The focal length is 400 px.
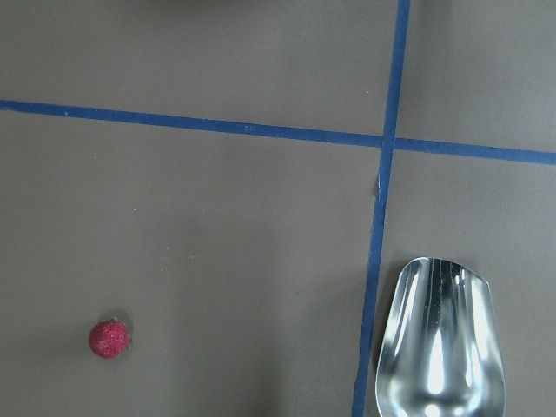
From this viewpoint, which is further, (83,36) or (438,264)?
(83,36)

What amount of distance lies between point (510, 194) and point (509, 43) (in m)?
0.128

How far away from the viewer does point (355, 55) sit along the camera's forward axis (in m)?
0.346

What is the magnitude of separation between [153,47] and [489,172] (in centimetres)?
31.2

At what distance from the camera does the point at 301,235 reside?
34.8 centimetres

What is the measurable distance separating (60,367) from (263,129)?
280 millimetres

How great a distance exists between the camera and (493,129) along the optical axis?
1.113ft

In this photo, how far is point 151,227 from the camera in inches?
13.99

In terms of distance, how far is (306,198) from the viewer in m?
0.348

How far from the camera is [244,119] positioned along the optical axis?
35.1 centimetres

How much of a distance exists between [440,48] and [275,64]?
0.465 ft

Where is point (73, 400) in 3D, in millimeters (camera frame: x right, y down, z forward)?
(-184, 174, 358)

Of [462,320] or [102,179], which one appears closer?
[462,320]

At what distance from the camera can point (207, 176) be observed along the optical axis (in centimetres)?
35.3

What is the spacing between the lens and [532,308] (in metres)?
0.337

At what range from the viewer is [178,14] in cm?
35.5

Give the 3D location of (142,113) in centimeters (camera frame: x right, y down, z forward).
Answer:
(-12.1, -8.3, 35.6)

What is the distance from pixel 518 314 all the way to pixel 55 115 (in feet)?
1.445

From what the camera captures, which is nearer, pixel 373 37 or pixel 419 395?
pixel 419 395

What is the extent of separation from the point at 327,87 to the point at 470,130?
0.127m

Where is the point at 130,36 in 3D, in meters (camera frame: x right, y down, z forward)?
(-0.132, -0.152, 0.357)
